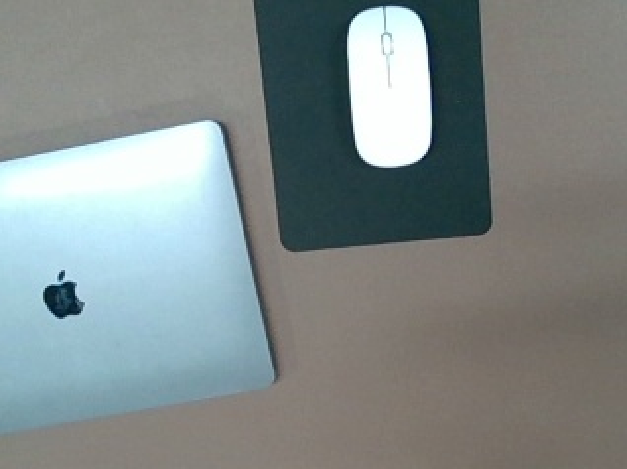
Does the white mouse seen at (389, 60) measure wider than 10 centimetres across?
No
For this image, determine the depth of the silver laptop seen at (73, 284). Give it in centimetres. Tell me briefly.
The z-distance from the camera to the silver laptop seen at (73, 284) is 59.6 centimetres.
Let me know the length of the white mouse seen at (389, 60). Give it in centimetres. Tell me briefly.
At full length, the white mouse seen at (389, 60) measures close to 11.3 centimetres.
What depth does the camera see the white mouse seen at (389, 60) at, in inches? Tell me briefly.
Looking through the camera, the white mouse seen at (389, 60) is about 21.6 inches away.
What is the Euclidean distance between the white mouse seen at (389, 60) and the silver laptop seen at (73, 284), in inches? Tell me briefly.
Straight-line distance, the white mouse seen at (389, 60) to the silver laptop seen at (73, 284): 11.7 inches.
